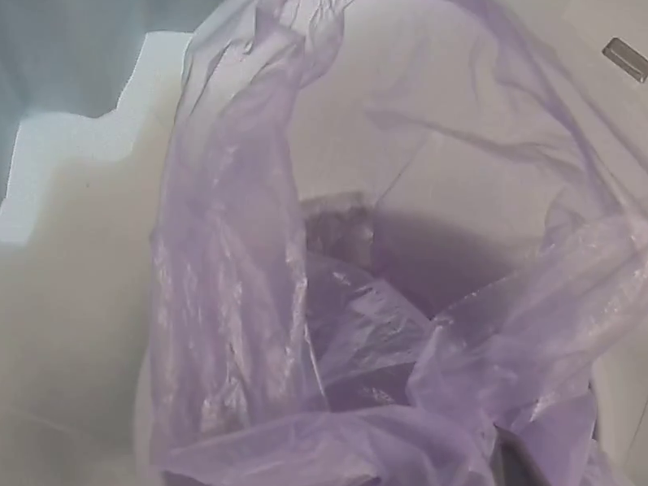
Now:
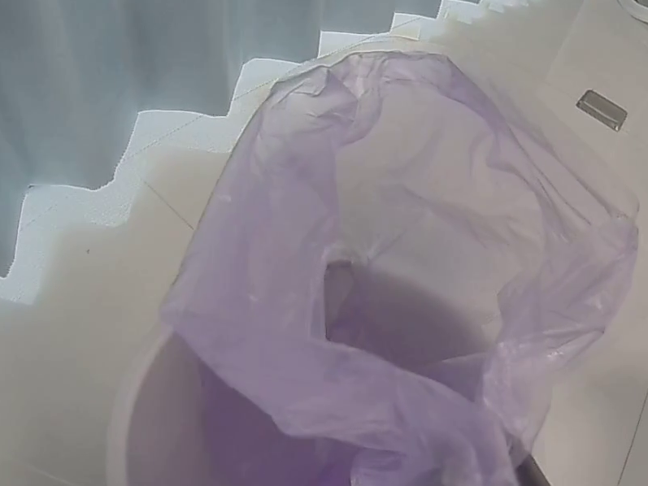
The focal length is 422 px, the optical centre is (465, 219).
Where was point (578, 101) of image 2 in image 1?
[604, 48]
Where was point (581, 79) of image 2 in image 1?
[605, 22]
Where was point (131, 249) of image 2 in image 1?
[136, 183]
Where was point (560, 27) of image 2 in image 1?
out of view
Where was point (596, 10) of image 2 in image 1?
out of view
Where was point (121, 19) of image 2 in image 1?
out of view
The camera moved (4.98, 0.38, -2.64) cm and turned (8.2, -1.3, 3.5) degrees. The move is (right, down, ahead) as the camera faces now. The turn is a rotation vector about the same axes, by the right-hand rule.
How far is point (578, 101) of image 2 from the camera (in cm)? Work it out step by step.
Match in image 1: (604, 48)
Lens distortion: too large to triangulate
Depth by eye: about 96.7 cm
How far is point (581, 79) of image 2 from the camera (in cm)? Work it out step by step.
Match in image 1: (605, 22)
Lens distortion: too large to triangulate
Depth by eye: about 104.5 cm
